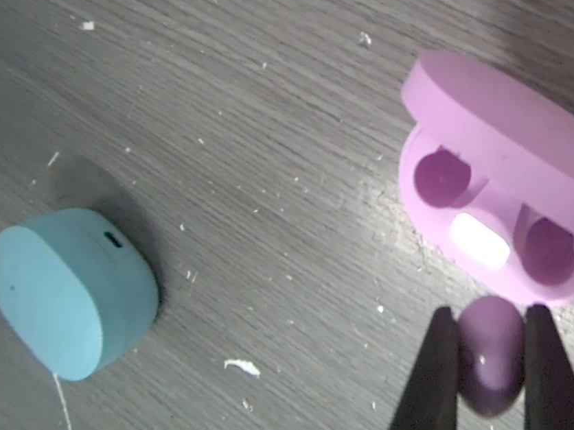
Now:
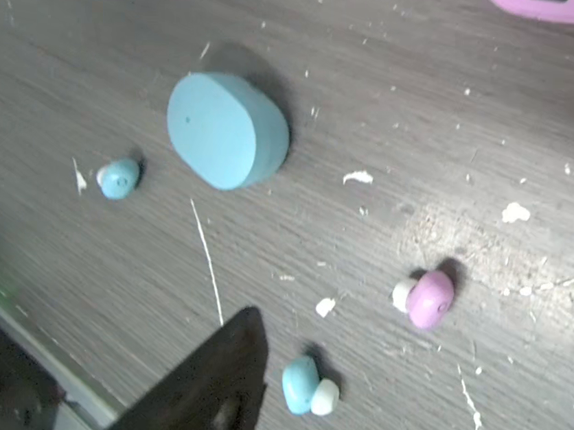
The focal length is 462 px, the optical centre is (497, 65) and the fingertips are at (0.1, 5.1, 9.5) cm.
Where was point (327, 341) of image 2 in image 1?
out of view
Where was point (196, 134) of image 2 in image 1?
[24, 307]
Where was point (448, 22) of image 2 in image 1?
[361, 219]
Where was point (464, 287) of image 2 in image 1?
out of view
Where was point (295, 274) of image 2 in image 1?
out of view
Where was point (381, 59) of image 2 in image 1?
[275, 238]
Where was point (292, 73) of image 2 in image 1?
[163, 220]
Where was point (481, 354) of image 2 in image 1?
out of view
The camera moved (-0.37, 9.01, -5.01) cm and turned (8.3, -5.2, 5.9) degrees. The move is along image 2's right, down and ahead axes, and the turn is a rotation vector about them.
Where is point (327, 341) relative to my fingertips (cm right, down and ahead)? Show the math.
Match in image 1: out of view, so can't triangulate
Depth by eye ≈ 21.7 cm
Right of the camera ≈ -7.9 cm
Down from the camera ≈ 12.1 cm
Offset = (right, down, depth) − fingertips = (-7.9, 12.1, 21.7) − (0.1, 5.1, 9.5) = (-8.0, 7.0, 12.2) cm
Would closing now pinch that exact spot? no
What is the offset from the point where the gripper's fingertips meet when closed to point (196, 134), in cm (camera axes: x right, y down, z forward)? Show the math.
Match in image 1: (24, 307)
Lens distortion: small
Without the rotation = (24, 307) rotated by (-8.3, 5.2, -5.9) degrees = (94, 422)
Shift in y = 422 − 134 = 288 px
Pixels from centre = 422 − 65 = 357 px
Depth = (focal length × move down − pixels from centre × move ahead) ÷ shift = (462 × 9.01 − 357 × (-5.01)) ÷ 288 = (4162.62 − (-1788.57)) ÷ 288 = 5951.19 ÷ 288 = 20.7 cm
Right of the camera ≈ -13.5 cm
Down from the camera ≈ 2.9 cm
Offset = (right, down, depth) − fingertips = (-13.5, 2.9, 20.7) − (0.1, 5.1, 9.5) = (-13.6, -2.2, 11.2) cm
Would closing now pinch that exact spot? no
